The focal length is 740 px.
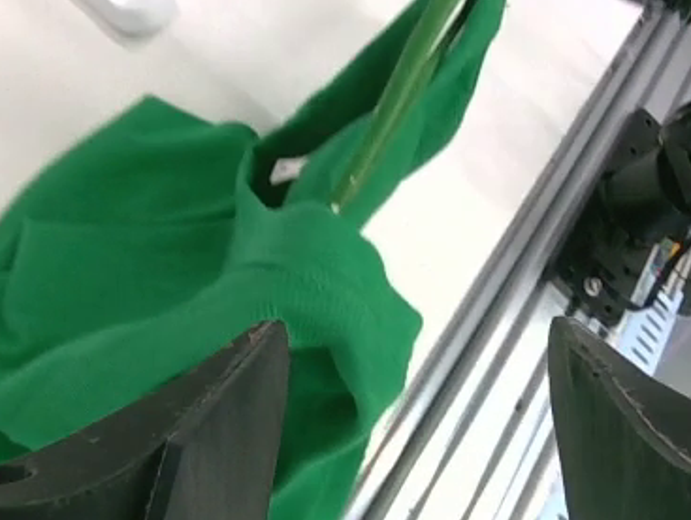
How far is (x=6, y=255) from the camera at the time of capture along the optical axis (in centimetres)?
35.7

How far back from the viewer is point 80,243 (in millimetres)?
373

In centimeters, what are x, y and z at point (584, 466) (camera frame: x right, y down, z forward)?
(3.8, 3.2, 11.3)

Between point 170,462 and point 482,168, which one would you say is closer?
point 170,462

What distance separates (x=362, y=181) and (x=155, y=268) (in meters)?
0.17

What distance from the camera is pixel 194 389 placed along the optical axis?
10.7cm

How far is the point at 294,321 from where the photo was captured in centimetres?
20.3

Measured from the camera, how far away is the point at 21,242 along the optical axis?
0.36 meters

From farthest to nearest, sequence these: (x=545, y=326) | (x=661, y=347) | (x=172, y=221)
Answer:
(x=661, y=347), (x=545, y=326), (x=172, y=221)

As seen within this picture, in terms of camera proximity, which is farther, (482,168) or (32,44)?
(482,168)

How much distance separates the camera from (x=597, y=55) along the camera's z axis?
0.61 m

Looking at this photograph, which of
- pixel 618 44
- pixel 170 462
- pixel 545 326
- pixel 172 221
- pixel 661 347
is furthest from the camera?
pixel 618 44

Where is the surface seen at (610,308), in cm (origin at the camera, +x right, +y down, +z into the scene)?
(19.4, 3.5, 52.3)

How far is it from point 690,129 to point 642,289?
14.2cm

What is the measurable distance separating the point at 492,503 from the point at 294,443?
0.26 metres

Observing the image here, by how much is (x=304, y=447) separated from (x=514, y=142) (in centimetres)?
37.6

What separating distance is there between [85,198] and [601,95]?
42.4 centimetres

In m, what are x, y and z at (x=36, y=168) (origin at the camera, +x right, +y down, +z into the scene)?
(-0.157, -0.047, 0.390)

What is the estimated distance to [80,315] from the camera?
0.35m

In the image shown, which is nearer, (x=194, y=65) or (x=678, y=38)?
(x=194, y=65)

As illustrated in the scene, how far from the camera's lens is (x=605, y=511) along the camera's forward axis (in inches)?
3.95

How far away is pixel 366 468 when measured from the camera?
0.42m

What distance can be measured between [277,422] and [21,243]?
0.850ft
